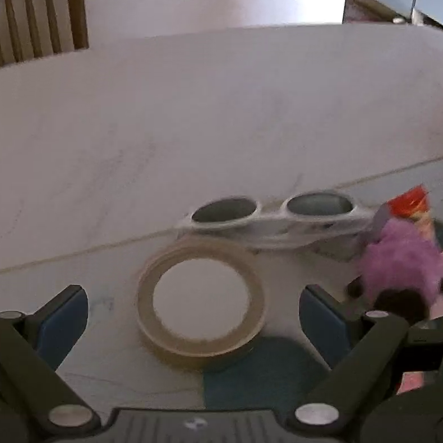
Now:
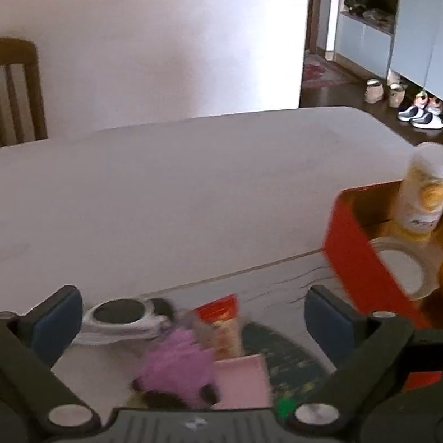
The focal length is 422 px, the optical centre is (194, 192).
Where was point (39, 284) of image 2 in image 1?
[184, 187]
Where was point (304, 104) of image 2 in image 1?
hidden
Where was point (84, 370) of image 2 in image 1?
[275, 283]
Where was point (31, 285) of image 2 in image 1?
[173, 189]
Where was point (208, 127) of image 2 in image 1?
[310, 33]
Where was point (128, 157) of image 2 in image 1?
[238, 57]
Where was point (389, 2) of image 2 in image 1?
out of view
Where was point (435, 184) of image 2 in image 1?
out of view
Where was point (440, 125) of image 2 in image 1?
out of view
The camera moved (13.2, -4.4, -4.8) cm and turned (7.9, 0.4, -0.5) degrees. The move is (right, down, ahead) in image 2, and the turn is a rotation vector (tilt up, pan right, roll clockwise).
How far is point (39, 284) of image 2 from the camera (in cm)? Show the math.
In image 1: (184, 187)
Lens distortion: too large to triangulate
Estimated depth: about 36.3 cm
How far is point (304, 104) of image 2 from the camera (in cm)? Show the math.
In image 1: hidden, so can't triangulate
Estimated depth: about 241.4 cm
